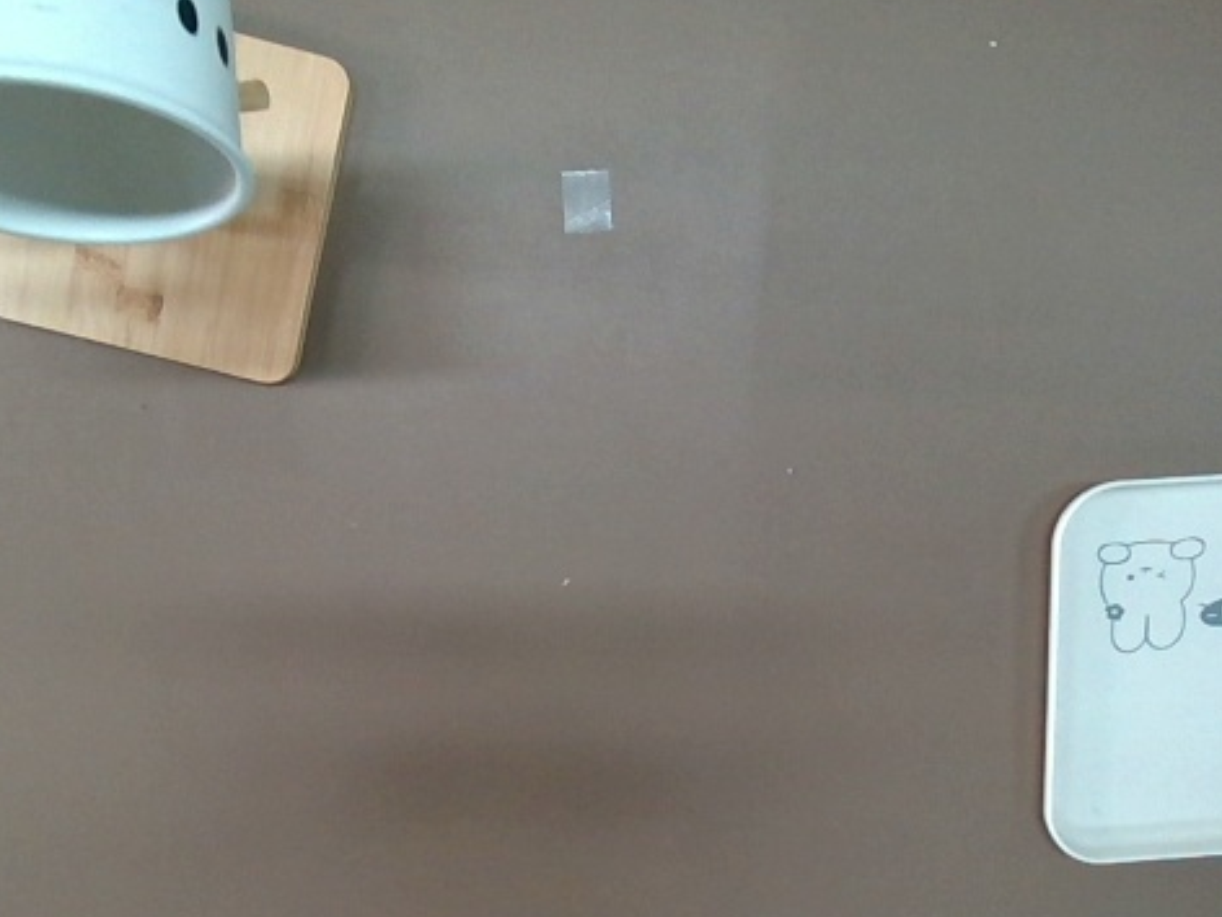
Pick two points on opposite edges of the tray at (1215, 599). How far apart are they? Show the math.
Physical span ≈ 21.8 cm
Edge pixels: (1212, 477), (1212, 853)
Span in pixels = 853 − 477 = 376 px
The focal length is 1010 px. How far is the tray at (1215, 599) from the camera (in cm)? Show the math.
Distance from the camera = focal length × physical span ÷ span in pixels = 1010 × 21.8 ÷ 376 = 58.6 cm
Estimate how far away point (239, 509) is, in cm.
53.2
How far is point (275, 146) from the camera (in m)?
0.49
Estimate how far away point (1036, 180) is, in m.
0.51
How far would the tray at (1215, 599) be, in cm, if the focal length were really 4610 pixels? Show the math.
Distance from the camera = focal length × physical span ÷ span in pixels = 4610 × 21.8 ÷ 376 = 267.3 cm
